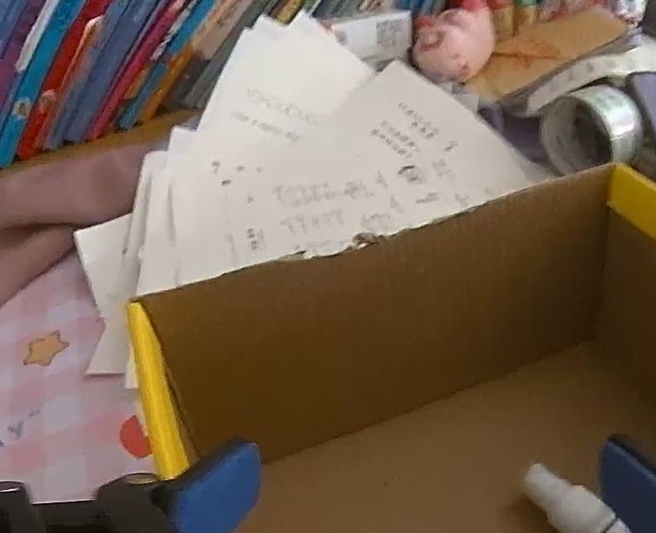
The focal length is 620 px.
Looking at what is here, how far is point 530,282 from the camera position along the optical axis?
0.30m

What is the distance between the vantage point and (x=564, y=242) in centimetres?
29.2

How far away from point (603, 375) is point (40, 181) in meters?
0.46

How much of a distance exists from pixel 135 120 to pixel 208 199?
0.653 ft

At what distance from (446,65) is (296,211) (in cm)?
23.1

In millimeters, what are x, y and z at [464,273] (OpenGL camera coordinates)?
(63, -3, -281)

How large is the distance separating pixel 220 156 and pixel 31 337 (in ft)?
0.69

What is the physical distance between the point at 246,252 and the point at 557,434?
0.25 m

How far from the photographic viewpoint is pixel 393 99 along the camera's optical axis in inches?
22.13

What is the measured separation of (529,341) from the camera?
0.32m

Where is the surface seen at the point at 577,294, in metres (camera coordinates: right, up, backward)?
(0.135, -0.015, -0.315)

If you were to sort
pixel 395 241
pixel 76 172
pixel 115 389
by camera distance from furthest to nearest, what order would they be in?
pixel 76 172
pixel 115 389
pixel 395 241

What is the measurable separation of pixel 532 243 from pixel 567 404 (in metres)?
0.09

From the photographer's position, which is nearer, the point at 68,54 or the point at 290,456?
the point at 290,456

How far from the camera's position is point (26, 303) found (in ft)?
1.49

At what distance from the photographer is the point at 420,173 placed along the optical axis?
0.52 m

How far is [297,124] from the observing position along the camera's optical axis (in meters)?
0.54

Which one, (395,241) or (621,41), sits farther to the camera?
(621,41)

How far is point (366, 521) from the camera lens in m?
0.27

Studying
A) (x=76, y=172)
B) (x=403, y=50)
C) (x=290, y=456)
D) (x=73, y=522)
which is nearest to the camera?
(x=73, y=522)

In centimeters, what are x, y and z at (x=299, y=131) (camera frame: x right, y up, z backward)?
(-2.8, 12.0, -54.1)

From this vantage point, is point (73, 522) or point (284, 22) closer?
point (73, 522)

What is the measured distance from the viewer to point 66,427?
34.3 centimetres
